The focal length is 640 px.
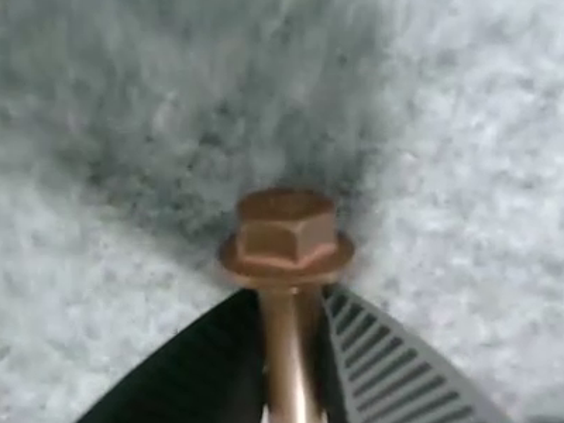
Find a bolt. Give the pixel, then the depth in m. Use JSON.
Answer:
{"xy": [286, 238], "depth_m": 0.098}

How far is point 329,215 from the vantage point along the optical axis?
0.096m

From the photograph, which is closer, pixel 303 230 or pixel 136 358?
pixel 303 230

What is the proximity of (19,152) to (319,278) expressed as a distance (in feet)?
0.162

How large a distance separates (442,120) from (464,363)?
5.2 cm

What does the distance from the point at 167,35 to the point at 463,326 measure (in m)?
0.068

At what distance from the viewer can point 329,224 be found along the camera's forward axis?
9.8cm

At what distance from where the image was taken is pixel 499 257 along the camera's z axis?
0.097 meters

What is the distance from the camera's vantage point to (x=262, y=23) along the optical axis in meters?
0.078

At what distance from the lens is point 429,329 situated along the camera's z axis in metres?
0.110

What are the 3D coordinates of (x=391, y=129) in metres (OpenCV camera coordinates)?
(0.015, -0.011, 0.085)

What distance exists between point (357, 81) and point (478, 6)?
1.7cm

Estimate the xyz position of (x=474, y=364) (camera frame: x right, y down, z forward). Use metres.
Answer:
(0.035, 0.028, 0.115)

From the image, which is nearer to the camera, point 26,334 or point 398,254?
point 398,254

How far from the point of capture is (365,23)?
0.249 feet

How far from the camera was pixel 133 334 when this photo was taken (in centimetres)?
12.3

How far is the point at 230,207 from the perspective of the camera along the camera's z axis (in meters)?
0.098
